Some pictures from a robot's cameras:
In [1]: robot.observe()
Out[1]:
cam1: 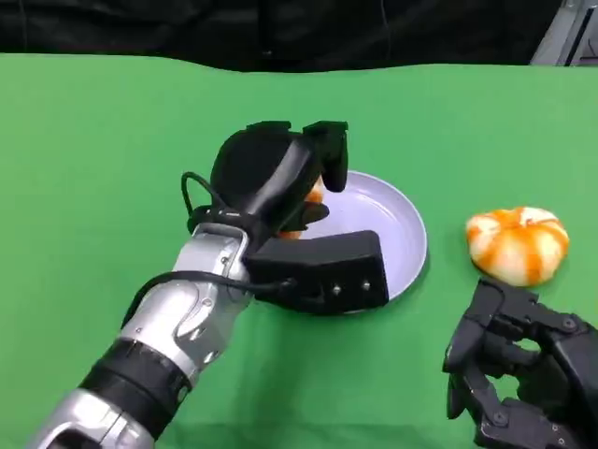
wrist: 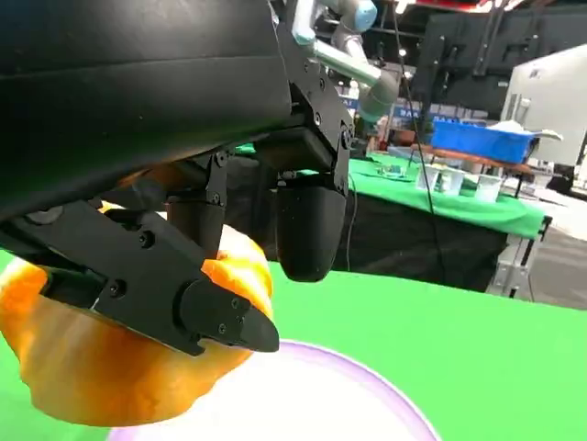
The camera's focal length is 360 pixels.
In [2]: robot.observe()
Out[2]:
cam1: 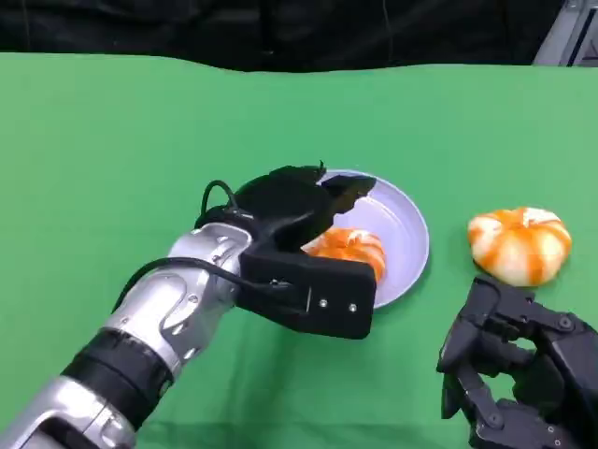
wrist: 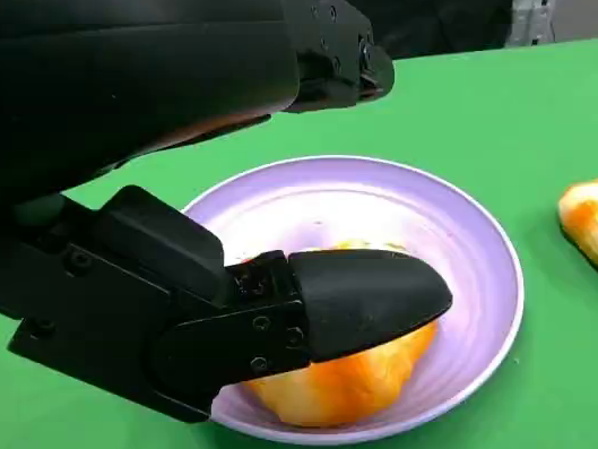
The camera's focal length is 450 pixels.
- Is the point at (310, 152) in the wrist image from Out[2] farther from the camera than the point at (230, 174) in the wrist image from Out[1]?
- no
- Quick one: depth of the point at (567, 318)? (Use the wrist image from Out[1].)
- about 49.4 centimeters
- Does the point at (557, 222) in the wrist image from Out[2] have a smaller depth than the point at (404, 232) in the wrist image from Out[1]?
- yes
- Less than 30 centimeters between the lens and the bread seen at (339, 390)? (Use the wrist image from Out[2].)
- yes
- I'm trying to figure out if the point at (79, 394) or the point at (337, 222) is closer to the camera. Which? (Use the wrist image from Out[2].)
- the point at (79, 394)
